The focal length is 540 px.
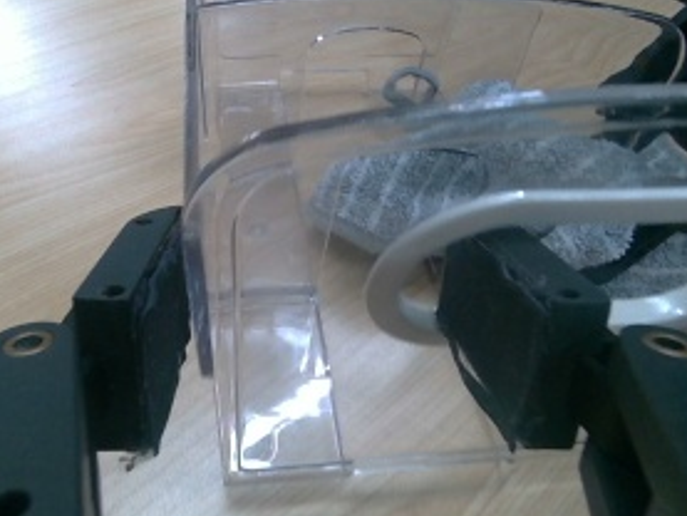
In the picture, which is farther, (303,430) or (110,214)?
(110,214)

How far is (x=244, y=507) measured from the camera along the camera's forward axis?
173 millimetres

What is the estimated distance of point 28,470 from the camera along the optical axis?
5.1 cm

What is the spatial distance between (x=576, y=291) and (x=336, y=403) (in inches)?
5.27

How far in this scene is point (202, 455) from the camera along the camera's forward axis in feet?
0.60

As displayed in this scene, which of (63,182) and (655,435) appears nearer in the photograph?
(655,435)

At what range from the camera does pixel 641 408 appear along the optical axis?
0.217ft

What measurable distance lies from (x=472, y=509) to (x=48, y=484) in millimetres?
165

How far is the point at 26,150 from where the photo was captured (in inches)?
10.44

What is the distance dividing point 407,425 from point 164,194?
156mm

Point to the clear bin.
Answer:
(403, 147)

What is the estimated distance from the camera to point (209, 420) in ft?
0.62

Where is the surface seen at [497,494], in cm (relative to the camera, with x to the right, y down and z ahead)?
(5.2, 8.1, 19.0)

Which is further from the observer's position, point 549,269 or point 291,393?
point 291,393

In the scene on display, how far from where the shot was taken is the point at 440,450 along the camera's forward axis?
197 mm

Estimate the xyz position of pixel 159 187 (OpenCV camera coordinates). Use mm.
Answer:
(-92, -35, 261)

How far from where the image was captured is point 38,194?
0.809ft
